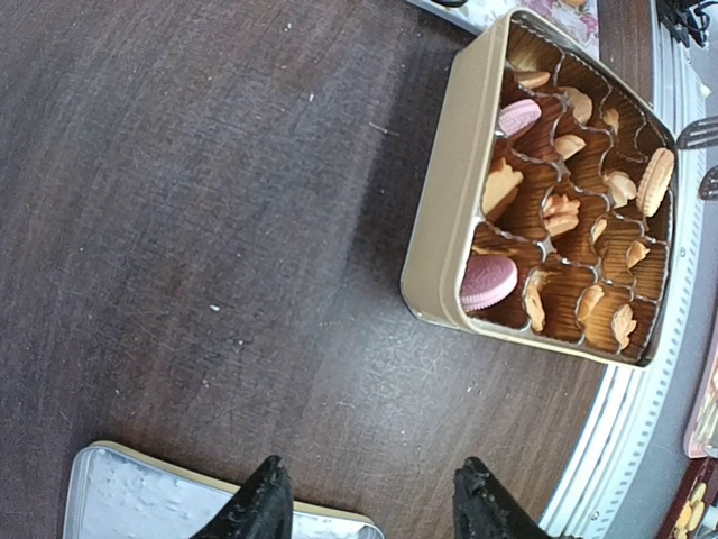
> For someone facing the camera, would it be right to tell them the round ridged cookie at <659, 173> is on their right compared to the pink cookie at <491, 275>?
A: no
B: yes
A: no
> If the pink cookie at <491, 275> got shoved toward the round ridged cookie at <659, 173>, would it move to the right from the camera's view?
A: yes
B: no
A: yes
